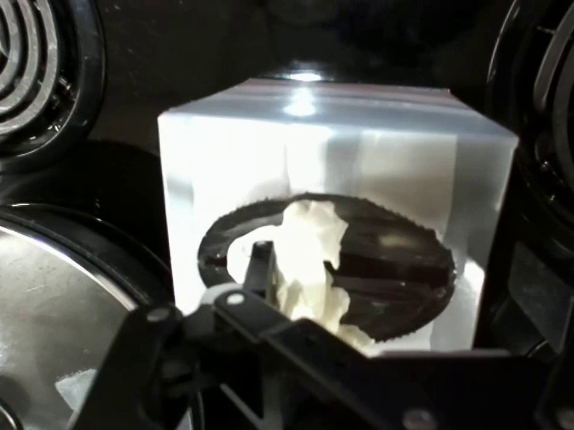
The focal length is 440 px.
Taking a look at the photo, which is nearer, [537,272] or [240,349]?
[240,349]

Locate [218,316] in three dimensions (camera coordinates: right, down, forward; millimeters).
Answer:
(-17, 26, 112)

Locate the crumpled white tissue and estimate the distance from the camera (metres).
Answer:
(308, 245), 0.149 metres

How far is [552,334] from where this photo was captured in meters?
0.129

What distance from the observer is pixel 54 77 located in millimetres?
286

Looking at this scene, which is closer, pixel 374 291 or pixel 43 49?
pixel 374 291

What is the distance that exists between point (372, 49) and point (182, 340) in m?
0.209

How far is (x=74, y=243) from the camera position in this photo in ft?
0.838

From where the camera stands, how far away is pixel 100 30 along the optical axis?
27.9 cm

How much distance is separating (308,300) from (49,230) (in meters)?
0.178

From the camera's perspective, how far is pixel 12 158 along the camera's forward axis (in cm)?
32.4

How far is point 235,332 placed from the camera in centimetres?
10.5

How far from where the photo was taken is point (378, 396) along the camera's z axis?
7.3 cm

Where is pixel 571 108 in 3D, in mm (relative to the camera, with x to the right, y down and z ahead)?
(163, -61, 241)

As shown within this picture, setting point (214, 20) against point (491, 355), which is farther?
point (214, 20)

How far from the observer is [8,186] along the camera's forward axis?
1.115ft

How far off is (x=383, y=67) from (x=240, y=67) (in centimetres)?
8.8

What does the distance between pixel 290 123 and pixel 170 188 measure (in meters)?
0.050
